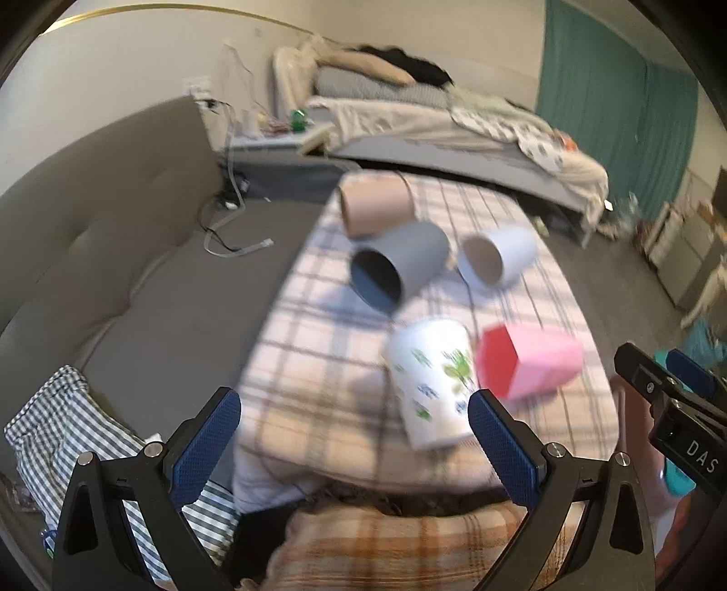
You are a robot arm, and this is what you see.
The pink faceted cup seen at (530, 359) is the target; the vertical direction the tan cup seen at (375, 205) needs to travel in the image is down.
Which way the pink faceted cup seen at (530, 359) moves to reach the tan cup seen at (375, 205), left or right in the image: left.
If the robot picked up the tan cup seen at (375, 205), it would carry it to the white cup seen at (498, 259) by moving it to the right in the frame.
Measured along the camera's axes, the move that sends the tan cup seen at (375, 205) to where the grey cup seen at (400, 266) is comes to 0.5 in to the right, 3.7 in down and 3.5 in back.
